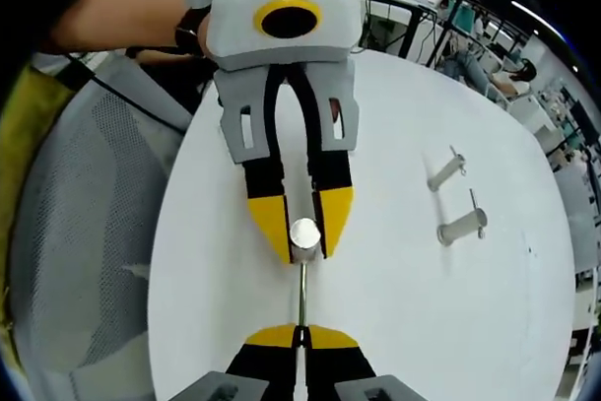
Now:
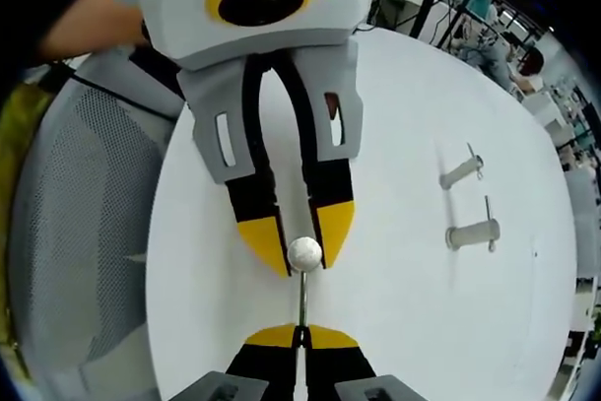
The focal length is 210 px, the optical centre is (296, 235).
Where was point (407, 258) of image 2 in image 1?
[402, 253]
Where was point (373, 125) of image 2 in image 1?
[364, 137]
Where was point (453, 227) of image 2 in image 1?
[443, 224]
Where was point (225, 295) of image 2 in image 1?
[228, 290]
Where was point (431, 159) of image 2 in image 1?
[418, 164]
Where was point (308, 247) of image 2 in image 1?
[310, 227]
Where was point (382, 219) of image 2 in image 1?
[376, 217]
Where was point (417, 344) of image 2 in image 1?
[419, 337]
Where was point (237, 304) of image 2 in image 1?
[240, 299]
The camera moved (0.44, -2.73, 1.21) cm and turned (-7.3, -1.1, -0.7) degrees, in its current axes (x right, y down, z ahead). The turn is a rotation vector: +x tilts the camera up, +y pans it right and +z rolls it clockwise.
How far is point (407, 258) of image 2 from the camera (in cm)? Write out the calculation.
Same point in image 1: (402, 253)
Lens distortion: too large to triangulate
Depth ≈ 18.0 cm
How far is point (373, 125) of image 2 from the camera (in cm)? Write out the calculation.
Same point in image 1: (364, 137)
Lens distortion: too large to triangulate
Depth ≈ 20.3 cm
